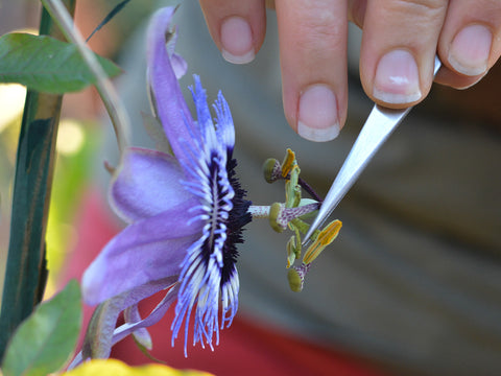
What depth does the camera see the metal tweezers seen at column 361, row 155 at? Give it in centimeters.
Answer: Maybe 20.4 centimeters.
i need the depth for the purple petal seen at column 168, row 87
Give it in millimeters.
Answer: The camera is 181 millimeters from the purple petal seen at column 168, row 87.
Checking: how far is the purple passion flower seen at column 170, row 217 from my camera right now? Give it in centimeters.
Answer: The camera is 17.7 centimeters from the purple passion flower seen at column 170, row 217.
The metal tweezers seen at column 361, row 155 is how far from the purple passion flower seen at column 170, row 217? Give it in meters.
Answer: 0.051 meters
